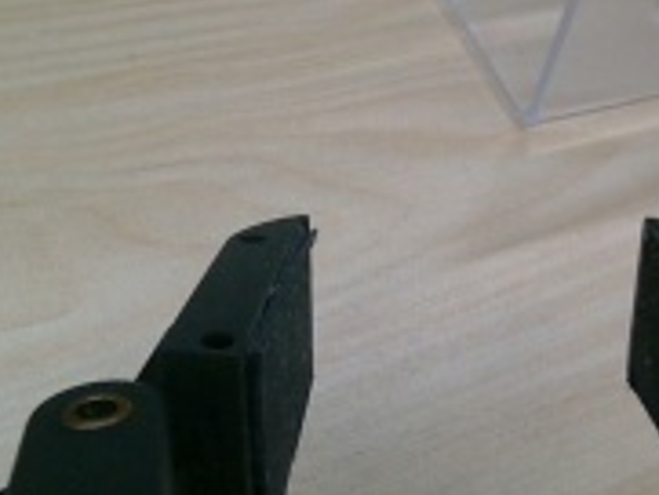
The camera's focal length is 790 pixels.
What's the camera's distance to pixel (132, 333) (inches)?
about 5.9 inches
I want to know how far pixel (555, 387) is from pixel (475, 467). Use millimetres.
about 24 millimetres
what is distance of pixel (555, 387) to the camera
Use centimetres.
about 14.9 centimetres
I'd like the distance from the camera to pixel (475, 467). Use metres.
about 0.139 metres
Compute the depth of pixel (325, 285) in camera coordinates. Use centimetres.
about 15.9 centimetres
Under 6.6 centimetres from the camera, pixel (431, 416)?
no
